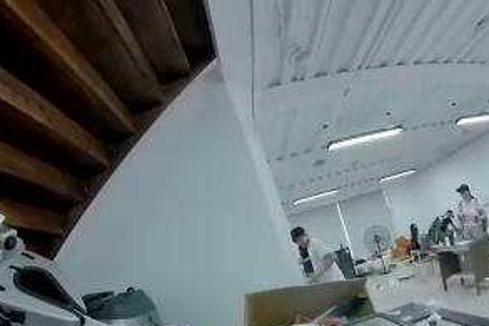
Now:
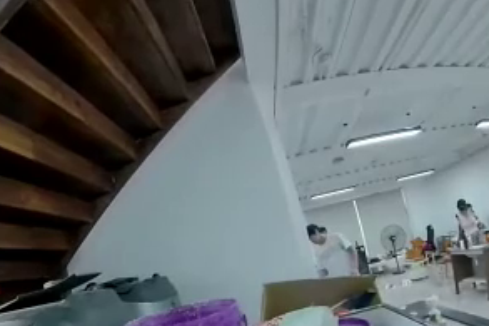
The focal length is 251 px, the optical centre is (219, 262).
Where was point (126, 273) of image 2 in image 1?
[98, 288]
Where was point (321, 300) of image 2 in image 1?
[308, 311]
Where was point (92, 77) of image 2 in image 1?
[57, 80]
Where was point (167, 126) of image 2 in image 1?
[140, 131]
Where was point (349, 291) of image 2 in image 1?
[338, 298]
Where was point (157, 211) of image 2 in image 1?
[132, 220]
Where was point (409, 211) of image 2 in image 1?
[392, 211]
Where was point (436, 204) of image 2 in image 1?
[419, 203]
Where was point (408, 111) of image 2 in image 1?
[388, 110]
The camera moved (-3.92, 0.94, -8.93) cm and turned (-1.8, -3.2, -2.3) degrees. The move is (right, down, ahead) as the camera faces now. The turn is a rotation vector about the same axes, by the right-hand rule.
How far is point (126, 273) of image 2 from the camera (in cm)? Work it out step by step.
In image 1: (98, 288)
Lens distortion: too large to triangulate
Depth by eye ≈ 171.6 cm
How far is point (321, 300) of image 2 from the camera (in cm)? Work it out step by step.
In image 1: (308, 311)
Lens distortion: small
Corrected for the turn = (308, 311) rotated by (1.8, 3.2, 2.3) degrees = (322, 308)
Shift in y = 308 − 300 = 8 px, too small to triangulate
Depth by eye ≈ 112.1 cm
